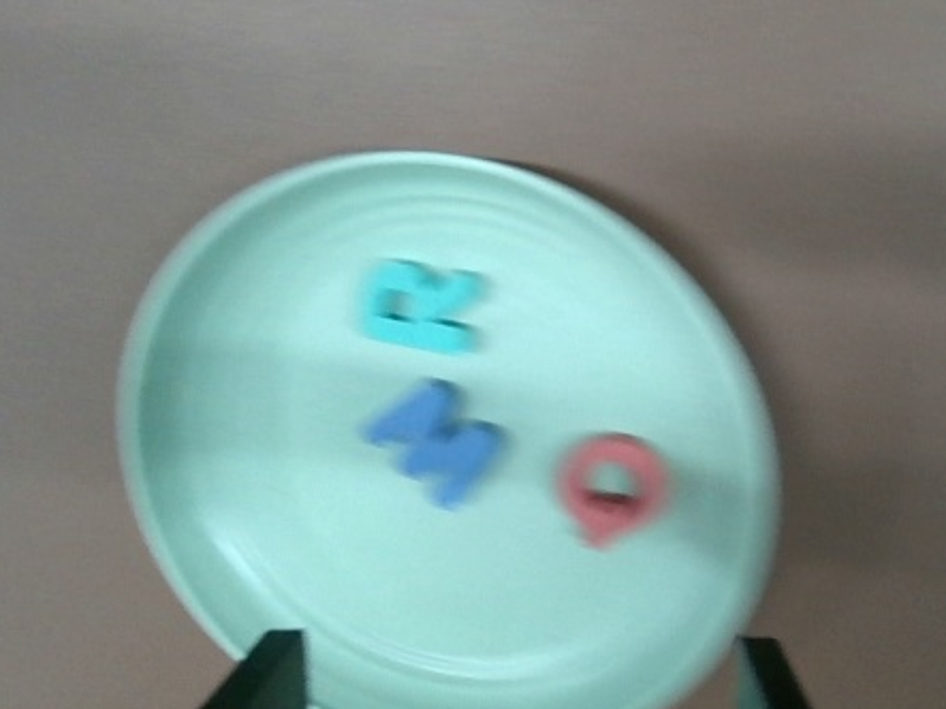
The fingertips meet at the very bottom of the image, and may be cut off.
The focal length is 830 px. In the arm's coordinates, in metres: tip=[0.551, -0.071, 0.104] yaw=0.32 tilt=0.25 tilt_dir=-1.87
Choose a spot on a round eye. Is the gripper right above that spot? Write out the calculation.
Round eye: at (611, 485)
Going straight down, the gripper lands at: (588, 481)
Gap right in the picture: about 0.007 m
Gap up in the picture: about -0.002 m
Picture right, in the arm's axes = (cos(yaw), sin(yaw)) = (cos(0.32), sin(0.32)) = (0.949, 0.315)
Picture up, in the arm's axes = (-sin(yaw), cos(yaw)) = (-0.315, 0.949)
Move = gap right * picture right + gap up * picture up = 0.007 * (0.949, 0.315) + (-0.002) * (-0.315, 0.949) = (0.007, 0.000) m
New position = tip + move = (0.551, -0.071) + (0.007, 0.000) = (0.558, -0.071) m
Distance to move = sqrt(0.007^2 + 0.000^2) = 0.007 m
Lined up (within 0.02 m)? 0.007 < 0.02, so yes
